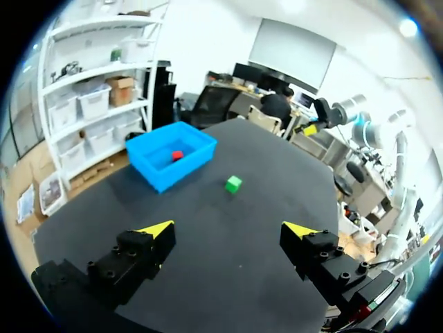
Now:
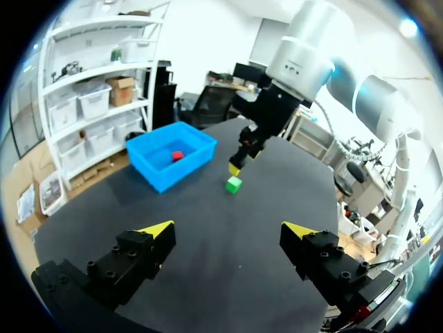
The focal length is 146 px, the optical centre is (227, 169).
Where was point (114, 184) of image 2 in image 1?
[114, 185]
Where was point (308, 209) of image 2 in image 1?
[308, 209]
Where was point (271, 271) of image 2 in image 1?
[272, 271]
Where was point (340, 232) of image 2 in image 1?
[340, 231]
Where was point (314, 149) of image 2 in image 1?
[314, 149]
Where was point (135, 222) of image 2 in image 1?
[135, 222]
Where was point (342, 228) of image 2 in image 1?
[342, 228]
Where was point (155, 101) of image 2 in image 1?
[155, 101]
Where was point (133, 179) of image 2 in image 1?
[133, 179]
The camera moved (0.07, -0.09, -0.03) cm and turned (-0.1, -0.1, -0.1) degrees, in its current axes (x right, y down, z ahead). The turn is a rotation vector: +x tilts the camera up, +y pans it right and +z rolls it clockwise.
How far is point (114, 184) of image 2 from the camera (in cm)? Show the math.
In image 1: (114, 185)
Lens distortion: too large to triangulate
Estimated depth: about 29.4 cm
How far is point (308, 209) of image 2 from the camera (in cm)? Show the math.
In image 1: (308, 209)
Lens distortion: too large to triangulate
Estimated depth: about 42.6 cm
